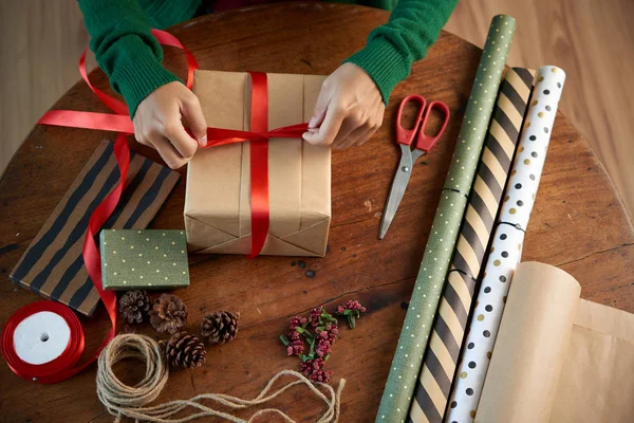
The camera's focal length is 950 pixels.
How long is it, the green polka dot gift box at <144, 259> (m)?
0.101 m.
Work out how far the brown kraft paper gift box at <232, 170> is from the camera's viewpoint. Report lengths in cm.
112.7 cm.
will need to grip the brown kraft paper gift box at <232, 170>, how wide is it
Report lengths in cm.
16.9 cm.
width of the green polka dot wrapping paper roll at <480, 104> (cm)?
3.2 cm.
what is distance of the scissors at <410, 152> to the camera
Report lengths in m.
1.232 m.
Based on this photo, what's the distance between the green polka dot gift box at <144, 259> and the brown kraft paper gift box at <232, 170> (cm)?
14.9 cm.
